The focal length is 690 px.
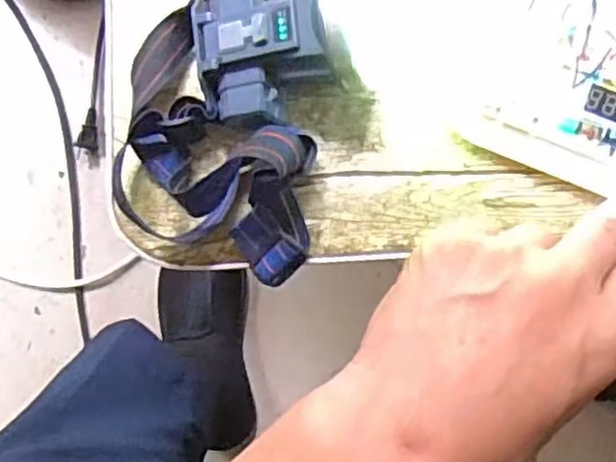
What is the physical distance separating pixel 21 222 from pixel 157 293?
19.7 centimetres

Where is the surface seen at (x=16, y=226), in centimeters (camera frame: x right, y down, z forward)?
(-35.2, -0.6, 84.3)

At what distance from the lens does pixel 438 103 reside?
1.088 feet

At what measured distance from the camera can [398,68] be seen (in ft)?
1.098

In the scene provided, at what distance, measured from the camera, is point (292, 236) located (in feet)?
1.074

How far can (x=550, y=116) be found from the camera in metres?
0.320

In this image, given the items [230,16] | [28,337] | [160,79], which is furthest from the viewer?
[28,337]

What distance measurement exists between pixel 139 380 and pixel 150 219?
0.277m

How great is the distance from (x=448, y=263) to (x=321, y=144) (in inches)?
4.17

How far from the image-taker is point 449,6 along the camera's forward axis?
330mm

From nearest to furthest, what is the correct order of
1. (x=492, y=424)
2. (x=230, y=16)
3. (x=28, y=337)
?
(x=492, y=424) → (x=230, y=16) → (x=28, y=337)

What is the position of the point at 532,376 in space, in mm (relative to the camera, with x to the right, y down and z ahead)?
(78, 50, 241)

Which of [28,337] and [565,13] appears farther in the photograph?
[28,337]

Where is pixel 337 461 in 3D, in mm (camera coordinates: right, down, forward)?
(10, 79, 242)

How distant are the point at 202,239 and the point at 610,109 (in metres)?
0.198

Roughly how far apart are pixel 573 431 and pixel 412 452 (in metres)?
0.600

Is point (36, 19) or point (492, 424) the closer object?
point (492, 424)

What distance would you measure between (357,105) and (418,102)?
1.18 inches

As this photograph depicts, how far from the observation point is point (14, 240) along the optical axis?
84.3 cm

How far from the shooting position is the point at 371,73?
0.337 meters

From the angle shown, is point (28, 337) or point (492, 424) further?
point (28, 337)

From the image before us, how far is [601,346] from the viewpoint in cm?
24.2

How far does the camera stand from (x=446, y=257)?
263 millimetres
